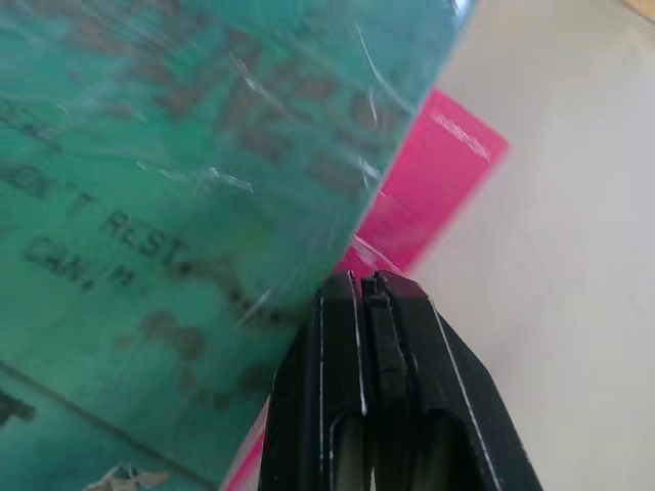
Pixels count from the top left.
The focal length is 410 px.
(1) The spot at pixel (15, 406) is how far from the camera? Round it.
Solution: 3 inches
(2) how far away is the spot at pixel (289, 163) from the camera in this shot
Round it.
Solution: 4 inches
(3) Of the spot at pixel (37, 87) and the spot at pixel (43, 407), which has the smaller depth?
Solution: the spot at pixel (43, 407)
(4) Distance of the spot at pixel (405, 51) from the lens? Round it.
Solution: 5 inches
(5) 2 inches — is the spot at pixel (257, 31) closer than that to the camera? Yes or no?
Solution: no
